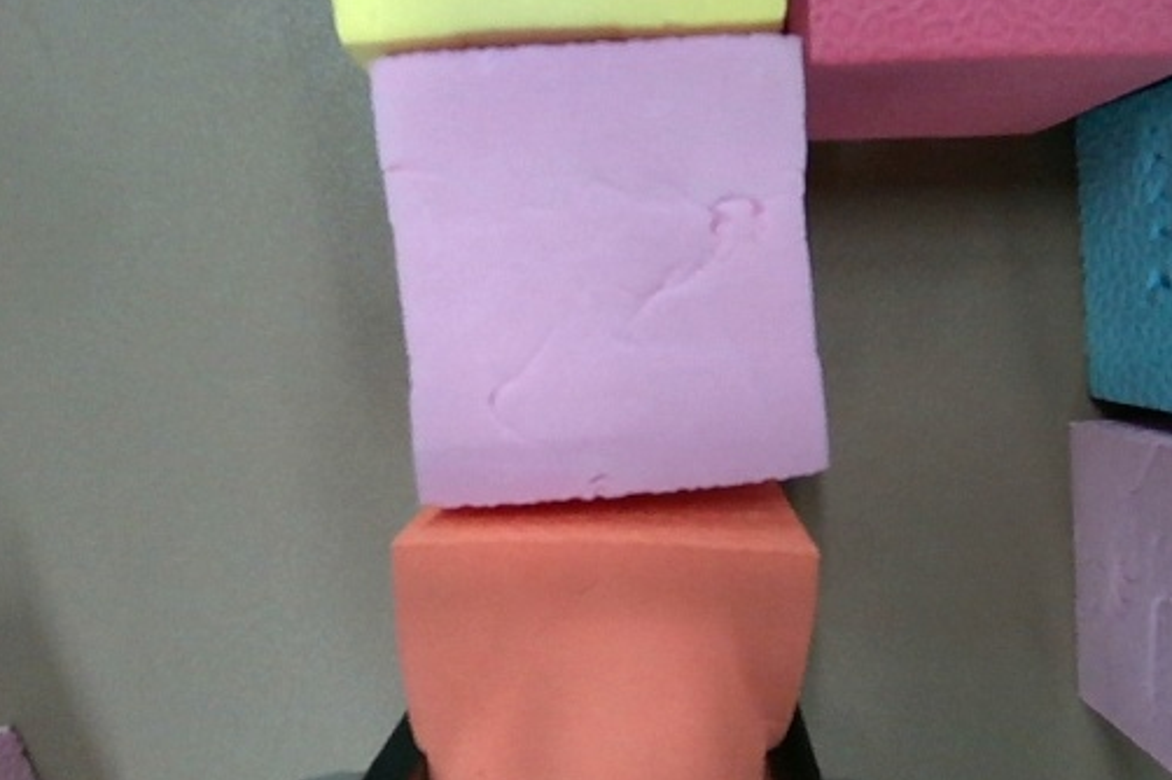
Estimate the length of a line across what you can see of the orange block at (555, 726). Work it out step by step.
Physical size ≈ 5.5 cm
Endpoints: (412, 723), (786, 732)
Size in the image = √((786 − 412)² + (732 − 723)²) = 374 px
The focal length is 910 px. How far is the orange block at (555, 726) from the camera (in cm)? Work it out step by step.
Distance = focal length × physical size / size in the image = 910 × 5.5 / 374 = 13.4 cm
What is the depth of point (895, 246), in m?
0.188
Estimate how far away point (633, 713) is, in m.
0.131
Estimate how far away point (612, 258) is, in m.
0.126
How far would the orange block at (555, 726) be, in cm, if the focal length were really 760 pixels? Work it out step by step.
Distance = focal length × physical size / size in the image = 760 × 5.5 / 374 = 11.2 cm
